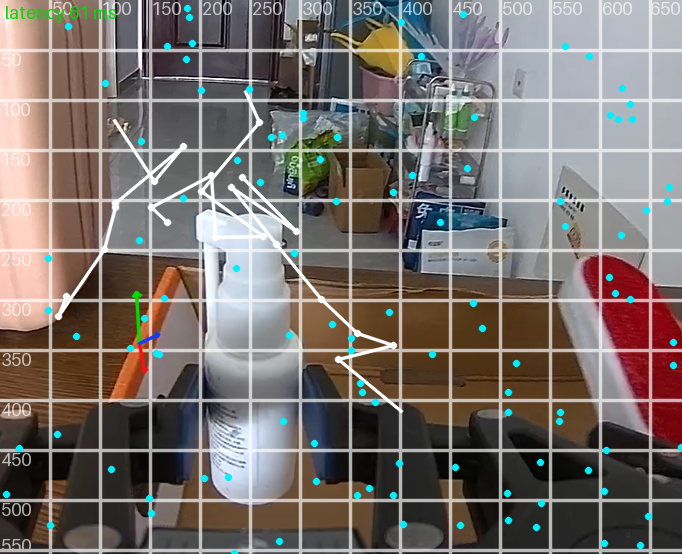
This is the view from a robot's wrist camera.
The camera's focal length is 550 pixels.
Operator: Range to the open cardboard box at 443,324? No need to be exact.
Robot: Close to 0.3m.
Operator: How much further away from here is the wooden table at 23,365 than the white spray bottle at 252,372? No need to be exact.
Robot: About 0.2m further away.
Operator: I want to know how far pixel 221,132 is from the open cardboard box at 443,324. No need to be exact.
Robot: My estimate is 3.1m.
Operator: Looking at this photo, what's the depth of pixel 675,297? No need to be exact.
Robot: I'd estimate 0.5m.
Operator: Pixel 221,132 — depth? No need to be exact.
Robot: I'd say 3.2m.
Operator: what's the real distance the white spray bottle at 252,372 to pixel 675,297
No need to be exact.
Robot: 0.5m
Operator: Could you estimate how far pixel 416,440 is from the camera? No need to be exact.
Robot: Roughly 0.1m.
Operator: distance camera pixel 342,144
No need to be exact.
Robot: 2.5m, roughly.
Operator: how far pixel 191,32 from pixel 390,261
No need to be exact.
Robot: Roughly 3.2m.
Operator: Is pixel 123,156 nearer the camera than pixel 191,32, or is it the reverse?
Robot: That's pixel 123,156.
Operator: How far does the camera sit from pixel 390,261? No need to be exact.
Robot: Looks like 2.0m.
